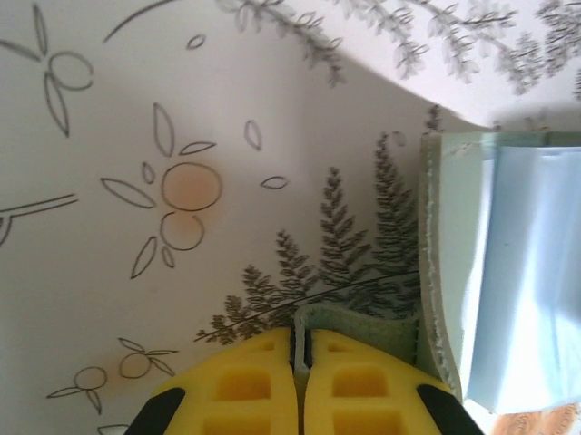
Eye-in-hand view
Seen from the camera, the spot at (x=538, y=271) lies at a depth of 11 cm.
The straight-line distance between the spot at (x=382, y=98) and the spot at (x=538, y=271) is 7 cm.
The spot at (x=14, y=301) lies at a distance from the spot at (x=330, y=63) of about 8 cm.
The range from the camera to the spot at (x=330, y=63) is 9 cm.
The 3D distance between the spot at (x=70, y=268) and the spot at (x=106, y=296) comes to 1 cm.
